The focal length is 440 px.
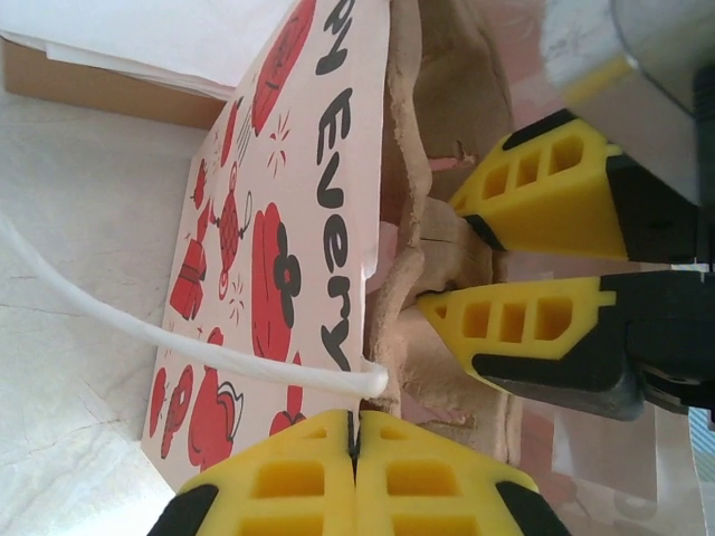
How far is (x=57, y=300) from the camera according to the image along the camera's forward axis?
0.269 metres

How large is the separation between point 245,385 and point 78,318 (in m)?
0.190

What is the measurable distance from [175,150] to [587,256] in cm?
28.8

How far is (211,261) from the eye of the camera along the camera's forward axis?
20.6cm

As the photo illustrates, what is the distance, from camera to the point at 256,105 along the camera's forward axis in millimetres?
182

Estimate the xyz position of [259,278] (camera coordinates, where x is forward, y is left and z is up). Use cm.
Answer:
(14.3, 3.0, -0.3)

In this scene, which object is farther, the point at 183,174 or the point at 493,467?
the point at 183,174

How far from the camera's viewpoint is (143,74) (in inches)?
10.23

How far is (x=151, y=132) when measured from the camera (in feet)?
1.036

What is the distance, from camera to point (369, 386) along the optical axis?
8.6cm

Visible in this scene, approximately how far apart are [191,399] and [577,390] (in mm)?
165

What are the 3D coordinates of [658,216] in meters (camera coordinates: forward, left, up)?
(0.118, -0.084, 0.015)

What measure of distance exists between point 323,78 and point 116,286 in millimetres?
231

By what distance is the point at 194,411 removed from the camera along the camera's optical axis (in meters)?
0.191

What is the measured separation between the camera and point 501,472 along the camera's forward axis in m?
0.064

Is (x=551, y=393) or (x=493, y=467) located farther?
(x=551, y=393)

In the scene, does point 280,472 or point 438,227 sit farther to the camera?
point 438,227
